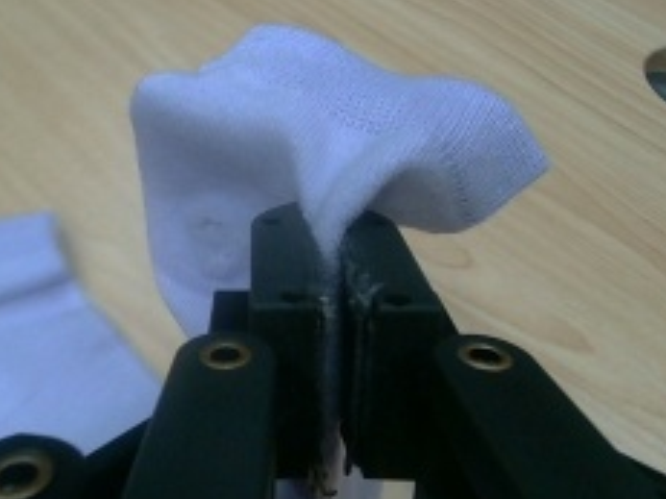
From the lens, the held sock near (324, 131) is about 111 mm away.
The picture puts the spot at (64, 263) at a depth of 224 mm.
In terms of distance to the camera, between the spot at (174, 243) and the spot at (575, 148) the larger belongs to the spot at (575, 148).
